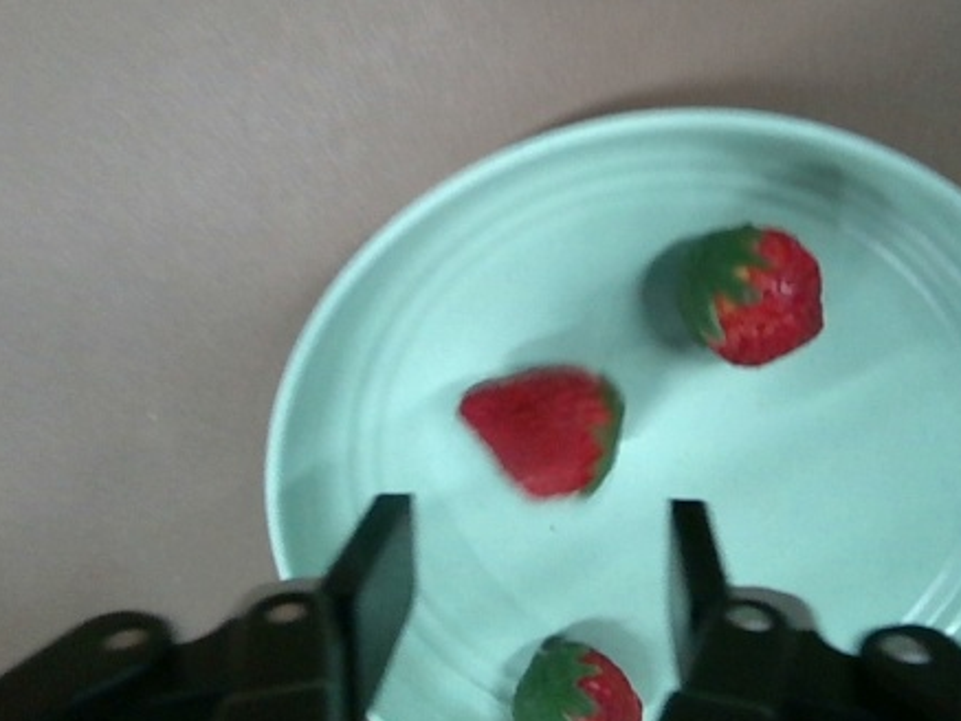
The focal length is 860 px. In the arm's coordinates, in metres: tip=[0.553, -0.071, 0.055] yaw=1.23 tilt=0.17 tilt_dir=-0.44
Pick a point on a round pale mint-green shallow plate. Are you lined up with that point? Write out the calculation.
Round pale mint-green shallow plate: at (904, 471)
Spot straight below the gripper: (549, 484)
Gap right in the image ≈ 0.090 m
Gap up in the image ≈ -0.011 m
Image right, in the arm's axes = (cos(yaw), sin(yaw)) = (cos(1.23), sin(1.23)) = (0.334, 0.942)
Image up, in the arm's axes = (-sin(yaw), cos(yaw)) = (-0.942, 0.334)
Move = gap right × image right + gap up × image up = 0.090 × (0.334, 0.942) + (-0.011) × (-0.942, 0.334) = (0.040, 0.081) m
Target = tip + move = (0.553, -0.071) + (0.040, 0.081) = (0.593, 0.010) m
Distance to move = √(0.040² + 0.081²) = 0.090 m
Lined up (within 0.02 m)? 0.090 ≥ 0.02, so no
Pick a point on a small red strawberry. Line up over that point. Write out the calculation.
Small red strawberry: at (748, 297)
Spot straight below the gripper: (549, 484)
Gap right in the image ≈ 0.044 m
Gap up in the image ≈ 0.045 m
Image right, in the arm's axes = (cos(yaw), sin(yaw)) = (cos(1.23), sin(1.23)) = (0.334, 0.942)
Image up, in the arm's axes = (-sin(yaw), cos(yaw)) = (-0.942, 0.334)
Move = gap right × image right + gap up × image up = 0.044 × (0.334, 0.942) + 0.045 × (-0.942, 0.334) = (-0.028, 0.056) m
Target = tip + move = (0.553, -0.071) + (-0.028, 0.056) = (0.525, -0.015) m
Distance to move = √((-0.028)² + 0.056²) = 0.063 m
Lined up already (within 0.02 m)? 0.063 ≥ 0.02, so no
